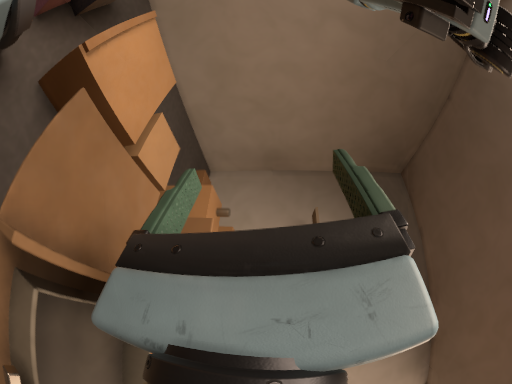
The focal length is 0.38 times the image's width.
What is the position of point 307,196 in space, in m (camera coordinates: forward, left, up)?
(2.444, -0.664, -0.058)

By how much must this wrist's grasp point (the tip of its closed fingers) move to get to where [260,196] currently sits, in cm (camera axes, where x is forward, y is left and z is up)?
(235.0, -5.2, -7.6)

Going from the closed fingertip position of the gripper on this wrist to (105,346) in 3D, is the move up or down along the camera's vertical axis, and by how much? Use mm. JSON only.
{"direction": "down", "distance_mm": 199}

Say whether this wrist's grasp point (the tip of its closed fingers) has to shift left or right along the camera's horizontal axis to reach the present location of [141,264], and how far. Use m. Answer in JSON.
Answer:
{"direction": "left", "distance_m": 0.049}

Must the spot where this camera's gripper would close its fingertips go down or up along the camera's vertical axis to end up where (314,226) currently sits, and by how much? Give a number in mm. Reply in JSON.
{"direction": "down", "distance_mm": 30}

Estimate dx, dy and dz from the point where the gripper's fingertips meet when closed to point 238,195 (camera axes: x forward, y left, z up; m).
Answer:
(2.385, 0.235, -0.064)

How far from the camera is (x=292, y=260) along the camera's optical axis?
0.179 ft

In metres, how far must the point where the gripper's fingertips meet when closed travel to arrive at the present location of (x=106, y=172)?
0.189

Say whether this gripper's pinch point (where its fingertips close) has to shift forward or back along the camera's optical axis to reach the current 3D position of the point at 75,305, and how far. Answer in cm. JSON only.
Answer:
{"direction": "back", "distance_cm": 4.4}

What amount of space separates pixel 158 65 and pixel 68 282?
3.417 feet

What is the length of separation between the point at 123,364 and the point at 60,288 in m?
0.157

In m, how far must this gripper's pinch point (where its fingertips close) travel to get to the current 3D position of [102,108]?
0.749

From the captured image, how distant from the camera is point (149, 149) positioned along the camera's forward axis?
988mm

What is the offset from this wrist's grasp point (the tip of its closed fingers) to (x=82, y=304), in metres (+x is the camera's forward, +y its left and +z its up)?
(-0.034, 0.183, -0.133)

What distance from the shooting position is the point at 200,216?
4.134ft

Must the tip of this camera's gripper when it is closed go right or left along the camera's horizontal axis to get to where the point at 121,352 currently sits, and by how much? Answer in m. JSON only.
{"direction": "left", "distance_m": 0.180}

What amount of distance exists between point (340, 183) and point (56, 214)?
0.815 ft

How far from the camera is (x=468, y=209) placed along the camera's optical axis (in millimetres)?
1125

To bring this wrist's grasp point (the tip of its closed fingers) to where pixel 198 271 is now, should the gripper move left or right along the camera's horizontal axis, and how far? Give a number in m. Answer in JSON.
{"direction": "left", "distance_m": 0.024}

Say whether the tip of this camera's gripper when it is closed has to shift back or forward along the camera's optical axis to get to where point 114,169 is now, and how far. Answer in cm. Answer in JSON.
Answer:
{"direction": "forward", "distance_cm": 4.8}
